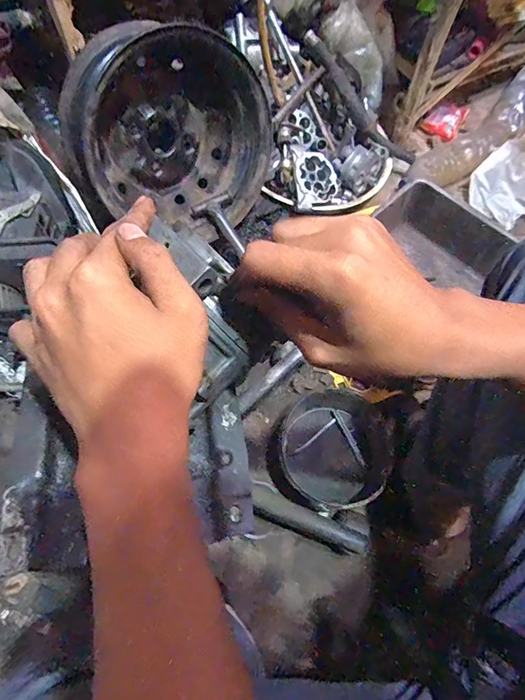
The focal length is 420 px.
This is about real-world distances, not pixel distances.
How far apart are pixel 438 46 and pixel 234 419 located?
3.036 feet

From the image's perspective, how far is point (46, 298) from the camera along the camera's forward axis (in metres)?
0.206

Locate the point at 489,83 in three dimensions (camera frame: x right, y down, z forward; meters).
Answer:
(0.593, -0.697, 1.087)

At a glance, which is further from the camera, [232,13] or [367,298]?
[232,13]

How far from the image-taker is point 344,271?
19.4 centimetres

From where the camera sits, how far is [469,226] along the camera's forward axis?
0.868 metres

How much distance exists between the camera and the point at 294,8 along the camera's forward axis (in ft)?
2.906

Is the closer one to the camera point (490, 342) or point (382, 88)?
point (490, 342)

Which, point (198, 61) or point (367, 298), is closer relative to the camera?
point (367, 298)

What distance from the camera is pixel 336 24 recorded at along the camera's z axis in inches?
35.88

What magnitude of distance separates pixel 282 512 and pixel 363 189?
730 millimetres

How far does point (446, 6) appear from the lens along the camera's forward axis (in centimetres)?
77.9

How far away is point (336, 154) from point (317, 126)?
0.085 meters

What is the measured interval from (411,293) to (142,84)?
0.783m

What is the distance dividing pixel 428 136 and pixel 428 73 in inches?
8.05

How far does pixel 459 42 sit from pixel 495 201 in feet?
1.196

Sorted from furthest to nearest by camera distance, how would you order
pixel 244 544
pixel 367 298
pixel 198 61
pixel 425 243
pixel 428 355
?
pixel 425 243 → pixel 198 61 → pixel 244 544 → pixel 428 355 → pixel 367 298

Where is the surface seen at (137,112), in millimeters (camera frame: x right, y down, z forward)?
(-237, -452, 791)

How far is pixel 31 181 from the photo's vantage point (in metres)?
0.706

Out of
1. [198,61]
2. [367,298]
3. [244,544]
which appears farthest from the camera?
[198,61]

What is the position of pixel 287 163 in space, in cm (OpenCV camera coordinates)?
(5.5, -40.4, 90.1)

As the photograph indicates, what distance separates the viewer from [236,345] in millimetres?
278

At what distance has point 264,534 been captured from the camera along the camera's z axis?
2.264 feet
